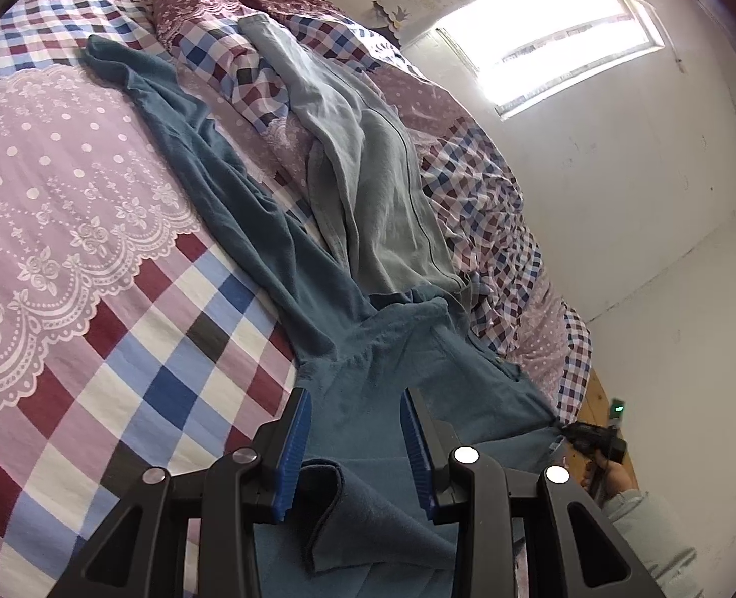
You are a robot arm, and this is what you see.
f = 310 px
measured depth of the spot at pixel (457,412): 335 millimeters
measured depth of the spot at pixel (268,513): 59 millimeters
measured depth of the spot at pixel (219,430): 136 millimeters
measured depth of the spot at pixel (153,310): 137 millimeters
measured depth of the spot at pixel (310,566): 121 millimeters
measured depth of the spot at pixel (321,208): 366 millimeters
viewer distance to the spot at pixel (538,207): 1104 millimeters
